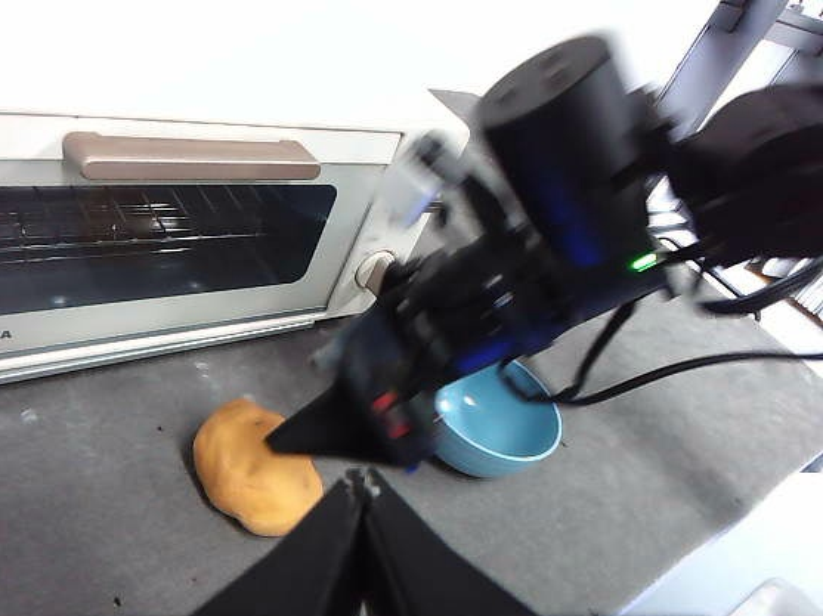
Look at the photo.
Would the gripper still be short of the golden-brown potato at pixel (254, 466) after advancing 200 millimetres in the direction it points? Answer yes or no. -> yes
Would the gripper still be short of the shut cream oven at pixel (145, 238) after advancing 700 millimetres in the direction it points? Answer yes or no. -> no
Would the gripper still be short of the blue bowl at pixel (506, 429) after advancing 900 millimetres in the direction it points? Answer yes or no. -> no
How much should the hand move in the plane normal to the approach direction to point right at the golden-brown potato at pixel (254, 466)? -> 2.5 inches to the left, then 5.1 inches down
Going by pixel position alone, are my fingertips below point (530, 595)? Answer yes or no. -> no
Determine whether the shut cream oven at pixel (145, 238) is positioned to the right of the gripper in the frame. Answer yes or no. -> no
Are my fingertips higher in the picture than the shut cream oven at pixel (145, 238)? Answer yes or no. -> no
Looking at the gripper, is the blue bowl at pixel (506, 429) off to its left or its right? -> right
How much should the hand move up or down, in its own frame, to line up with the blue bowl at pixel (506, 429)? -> 6.9 inches down
